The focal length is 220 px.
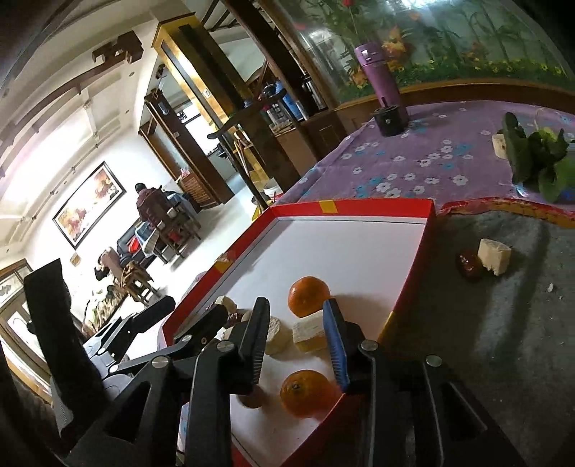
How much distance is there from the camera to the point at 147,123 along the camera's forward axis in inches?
138.29

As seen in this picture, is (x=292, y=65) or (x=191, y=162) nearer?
(x=292, y=65)

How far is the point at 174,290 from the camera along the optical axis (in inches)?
89.81

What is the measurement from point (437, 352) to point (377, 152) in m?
0.38

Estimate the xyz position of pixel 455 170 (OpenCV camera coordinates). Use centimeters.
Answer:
(22.2, -10.5, 23.0)

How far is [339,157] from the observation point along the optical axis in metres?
0.44

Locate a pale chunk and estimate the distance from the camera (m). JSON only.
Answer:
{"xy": [309, 332], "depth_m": 0.144}

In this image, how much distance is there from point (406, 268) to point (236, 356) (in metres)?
0.15

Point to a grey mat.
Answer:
(503, 305)

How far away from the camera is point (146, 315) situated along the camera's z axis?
174 mm

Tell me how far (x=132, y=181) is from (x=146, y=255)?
7.824 feet

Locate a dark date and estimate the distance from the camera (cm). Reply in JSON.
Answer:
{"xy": [467, 264], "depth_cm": 12.8}

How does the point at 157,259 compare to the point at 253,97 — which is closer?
the point at 253,97

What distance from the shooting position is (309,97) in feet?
4.45

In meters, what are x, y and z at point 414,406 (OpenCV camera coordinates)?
(0.040, 0.053, 0.051)

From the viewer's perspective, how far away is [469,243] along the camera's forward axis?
5.69 inches

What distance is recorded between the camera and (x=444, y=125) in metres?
0.34

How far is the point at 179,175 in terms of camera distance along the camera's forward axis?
169.49 inches

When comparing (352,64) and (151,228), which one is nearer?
(352,64)

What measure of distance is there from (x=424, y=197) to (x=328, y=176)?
20.3 centimetres
